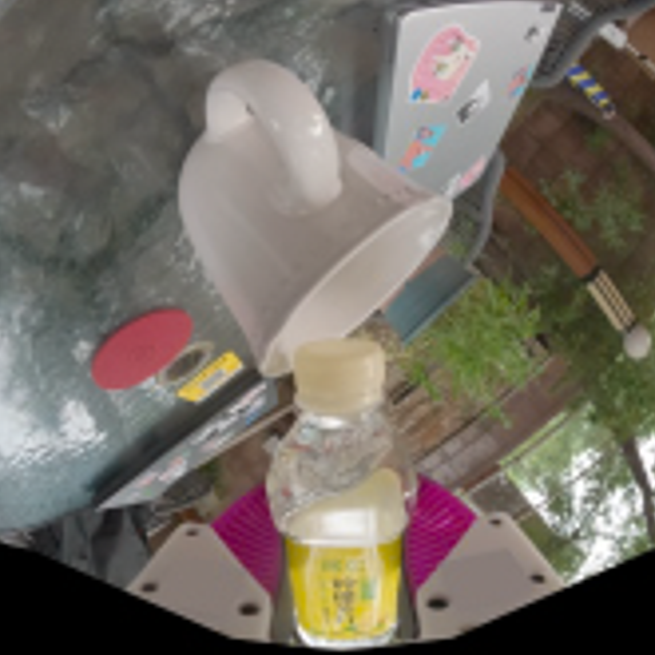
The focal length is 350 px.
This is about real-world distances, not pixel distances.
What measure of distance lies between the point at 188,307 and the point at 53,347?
0.354 feet

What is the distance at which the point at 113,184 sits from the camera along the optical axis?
11.5 centimetres

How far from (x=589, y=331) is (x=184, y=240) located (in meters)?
3.171

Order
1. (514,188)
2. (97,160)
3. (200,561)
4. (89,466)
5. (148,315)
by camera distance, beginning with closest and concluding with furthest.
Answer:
(200,561), (97,160), (148,315), (89,466), (514,188)

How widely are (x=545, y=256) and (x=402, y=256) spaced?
3079mm

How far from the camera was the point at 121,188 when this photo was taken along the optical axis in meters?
0.121

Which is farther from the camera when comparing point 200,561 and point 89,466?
point 89,466

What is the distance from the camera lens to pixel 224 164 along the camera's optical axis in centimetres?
10.8

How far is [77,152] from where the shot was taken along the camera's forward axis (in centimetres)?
8.9

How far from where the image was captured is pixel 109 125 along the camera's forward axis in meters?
0.091

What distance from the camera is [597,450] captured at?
2.508 meters

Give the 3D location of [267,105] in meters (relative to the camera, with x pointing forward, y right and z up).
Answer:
(0.076, -0.016, 0.058)

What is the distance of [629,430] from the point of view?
2.175 meters

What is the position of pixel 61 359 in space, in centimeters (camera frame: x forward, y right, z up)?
(16.8, -16.8, -1.9)

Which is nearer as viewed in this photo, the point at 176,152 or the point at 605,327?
the point at 176,152

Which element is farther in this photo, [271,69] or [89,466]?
[89,466]

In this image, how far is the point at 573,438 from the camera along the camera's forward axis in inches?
106.01

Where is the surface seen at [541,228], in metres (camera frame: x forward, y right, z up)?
(2.013, 1.485, 0.706)

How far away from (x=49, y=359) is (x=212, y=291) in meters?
0.131

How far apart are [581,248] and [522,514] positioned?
3.130m

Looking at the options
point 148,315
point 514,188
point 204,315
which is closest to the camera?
point 148,315

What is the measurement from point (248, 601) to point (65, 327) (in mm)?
172

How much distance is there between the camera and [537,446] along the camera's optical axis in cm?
295.4
